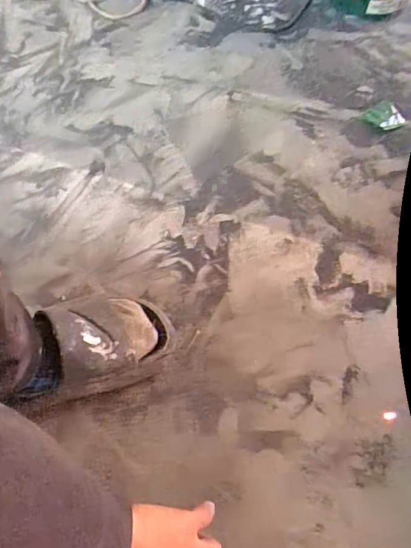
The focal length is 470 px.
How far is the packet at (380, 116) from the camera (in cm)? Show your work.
Opposite edges: (366, 124), (393, 103)
True span: about 5.6 cm
Span in pixels = sqrt((393 - 366)^2 + (124 - 103)^2) = 34 px
Distance from the camera = focal length * true span / span in pixels = 470 * 5.6 / 34 = 77.4 cm
